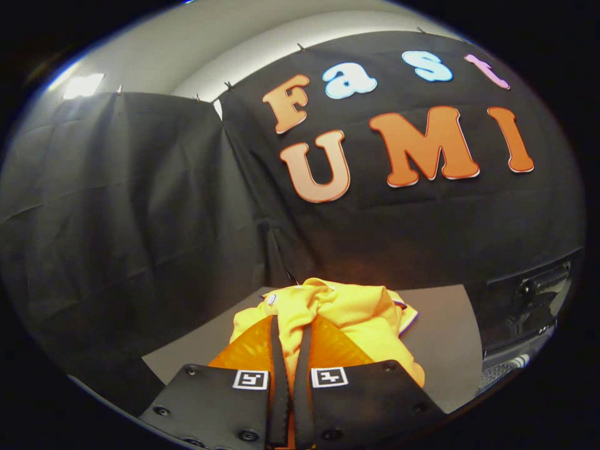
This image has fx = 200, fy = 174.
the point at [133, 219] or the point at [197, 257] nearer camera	the point at [133, 219]
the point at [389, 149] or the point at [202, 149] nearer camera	the point at [389, 149]
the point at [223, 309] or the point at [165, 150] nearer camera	the point at [165, 150]
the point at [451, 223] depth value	61.9cm
